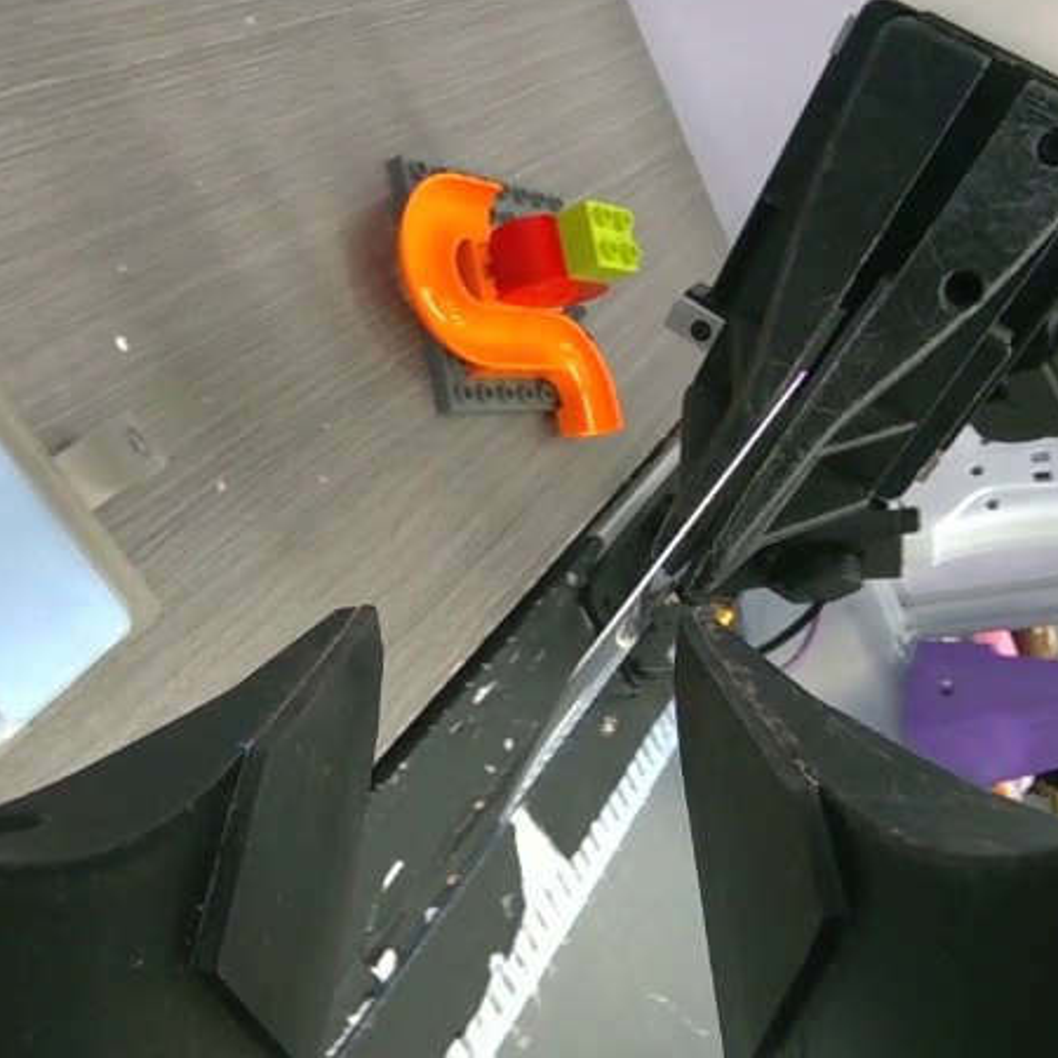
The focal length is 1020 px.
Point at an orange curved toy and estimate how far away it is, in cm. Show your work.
Position in the image: (509, 339)
Edge pixels: (419, 185), (571, 437)
Size in pixels = sqrt((571 - 419)^2 + (437 - 185)^2) = 294 px
Real size ≈ 15.5 cm
Distance = focal length * real size / size in pixels = 1020 * 15.5 / 294 = 53.8 cm
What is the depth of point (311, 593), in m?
0.408
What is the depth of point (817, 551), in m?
0.517
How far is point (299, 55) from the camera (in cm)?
46.2
